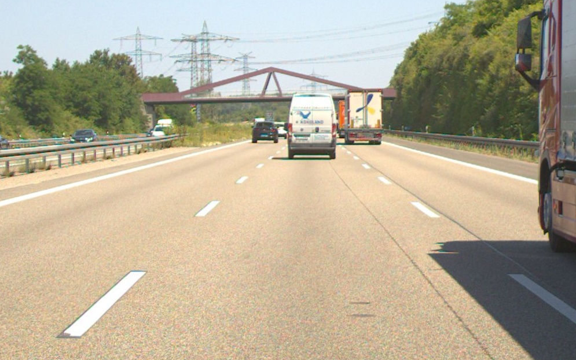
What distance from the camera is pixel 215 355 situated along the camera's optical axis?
1305 centimetres

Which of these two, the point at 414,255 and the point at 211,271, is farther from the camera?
the point at 414,255

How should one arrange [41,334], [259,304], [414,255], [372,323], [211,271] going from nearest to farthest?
[41,334] → [372,323] → [259,304] → [211,271] → [414,255]

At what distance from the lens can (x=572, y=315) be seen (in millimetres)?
15912

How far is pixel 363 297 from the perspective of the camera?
1738 centimetres

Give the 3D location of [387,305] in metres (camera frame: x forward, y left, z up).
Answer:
(16.69, -0.84, -1.05)

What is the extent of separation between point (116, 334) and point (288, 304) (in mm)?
2844

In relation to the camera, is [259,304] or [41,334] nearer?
[41,334]

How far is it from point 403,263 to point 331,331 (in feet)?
22.4

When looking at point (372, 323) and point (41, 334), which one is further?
point (372, 323)

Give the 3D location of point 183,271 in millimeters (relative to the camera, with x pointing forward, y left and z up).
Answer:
(20007, 1051, -919)

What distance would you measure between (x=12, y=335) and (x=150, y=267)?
6493 mm

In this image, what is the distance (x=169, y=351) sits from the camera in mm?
13302

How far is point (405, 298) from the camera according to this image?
17.4 m

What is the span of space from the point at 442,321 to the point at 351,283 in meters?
3.54

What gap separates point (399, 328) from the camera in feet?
48.8

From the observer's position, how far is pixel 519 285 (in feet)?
61.5

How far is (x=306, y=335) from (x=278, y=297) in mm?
3076

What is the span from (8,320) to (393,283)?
4.85m

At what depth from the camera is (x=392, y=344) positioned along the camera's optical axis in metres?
13.8

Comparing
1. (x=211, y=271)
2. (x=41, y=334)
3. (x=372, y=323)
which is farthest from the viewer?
(x=211, y=271)

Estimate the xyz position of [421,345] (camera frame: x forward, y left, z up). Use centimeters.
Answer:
(1384, -93, -114)

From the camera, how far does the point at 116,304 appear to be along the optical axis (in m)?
16.7
